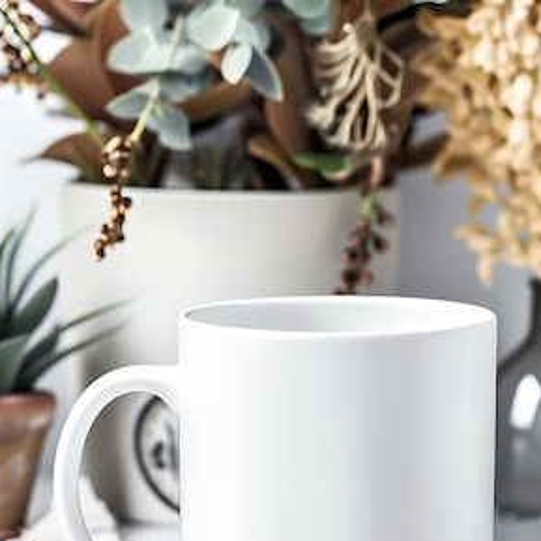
camera range to the white ceramic mug (cm) ... 57.9
the mug rim depth (cm) ... 63.6
the spot at [536, 111] camera range (cm) ... 72.7
